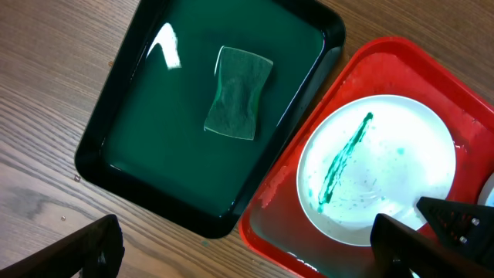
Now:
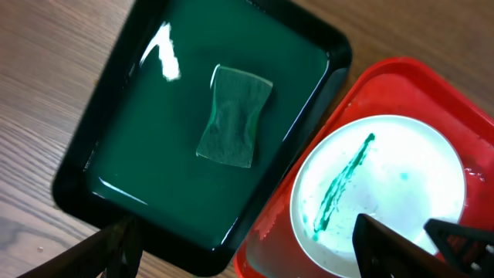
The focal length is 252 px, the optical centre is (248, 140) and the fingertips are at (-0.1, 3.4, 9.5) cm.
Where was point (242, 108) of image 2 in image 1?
[245, 85]
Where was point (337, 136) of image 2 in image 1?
[338, 115]
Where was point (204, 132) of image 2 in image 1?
[210, 108]
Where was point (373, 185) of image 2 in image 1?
[372, 160]
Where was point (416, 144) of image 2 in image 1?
[410, 121]
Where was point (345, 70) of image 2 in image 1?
[339, 49]
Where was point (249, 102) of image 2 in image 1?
[252, 79]
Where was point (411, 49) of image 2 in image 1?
[401, 29]
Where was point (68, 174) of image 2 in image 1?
[88, 148]
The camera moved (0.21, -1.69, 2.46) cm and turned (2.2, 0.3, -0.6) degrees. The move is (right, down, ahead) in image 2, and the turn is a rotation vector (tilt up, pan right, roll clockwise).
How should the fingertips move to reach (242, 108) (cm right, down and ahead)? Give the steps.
In image 1: (245, 85)
Lens distortion: small
With the camera's turn undone = (245, 85) rotated by (-2.2, -0.3, 0.6) degrees = (244, 95)
Disparity in y = 95 − 108 = -13 px
Pixels from centre = 95 − 140 = -45 px
Depth = (focal length × move down − pixels from centre × move ahead) ÷ disparity = (252 × (-1.69) − (-45) × 2.46) ÷ (-13) = (-425.88 − (-110.7)) ÷ (-13) = -315.18 ÷ (-13) = 24.2 cm
Right of the camera = (x − centre x) × depth ÷ focal length = (242 − 248) × 24.2 ÷ 252 = -0.6 cm
Down from the camera = (y − centre y) × depth ÷ focal length = (108 − 140) × 24.2 ÷ 252 = -3.1 cm
From the fingertips = (right, down, depth) − fingertips = (-0.6, -3.1, 24.2) − (-0.1, 3.4, 9.5) = (-0.5, -6.5, 14.7) cm
Would the fingertips close on that exact spot? no
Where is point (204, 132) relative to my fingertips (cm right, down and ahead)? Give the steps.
In image 1: (210, 108)
Lens distortion: small
With the camera's turn undone = (210, 108) rotated by (-2.2, -0.3, 0.6) degrees = (209, 117)
Disparity in y = 117 − 132 = -15 px
Pixels from centre = 117 − 140 = -23 px
Depth = (focal length × move down − pixels from centre × move ahead) ÷ disparity = (252 × (-1.69) − (-23) × 2.46) ÷ (-15) = (-425.88 − (-56.58)) ÷ (-15) = -369.3 ÷ (-15) = 24.6 cm
Right of the camera = (x − centre x) × depth ÷ focal length = (204 − 248) × 24.6 ÷ 252 = -4.3 cm
Down from the camera = (y − centre y) × depth ÷ focal length = (132 − 140) × 24.6 ÷ 252 = -0.8 cm
From the fingertips = (right, down, depth) − fingertips = (-4.3, -0.8, 24.6) − (-0.1, 3.4, 9.5) = (-4.2, -4.2, 15.1) cm
Would the fingertips close on that exact spot? no
